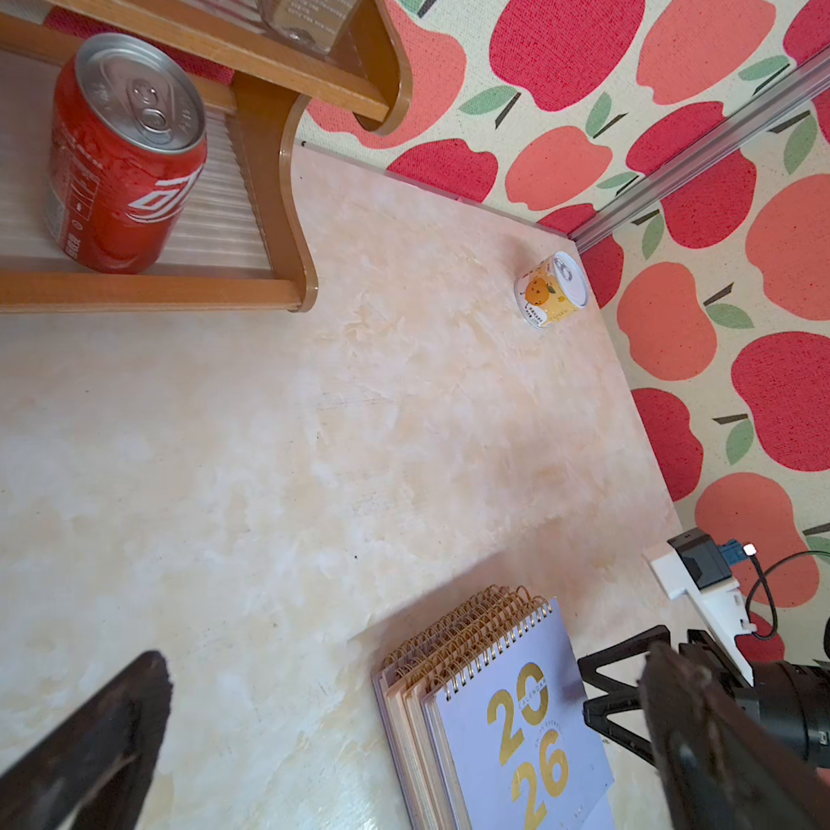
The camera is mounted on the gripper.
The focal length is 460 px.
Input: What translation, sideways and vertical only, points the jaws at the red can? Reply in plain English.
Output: Getting the TCP in line with the red can takes 4.7 inches left and 4.0 inches up.
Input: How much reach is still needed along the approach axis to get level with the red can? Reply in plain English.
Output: Measured along the approach axis, the fingertips are short of the red can by 6.8 inches.
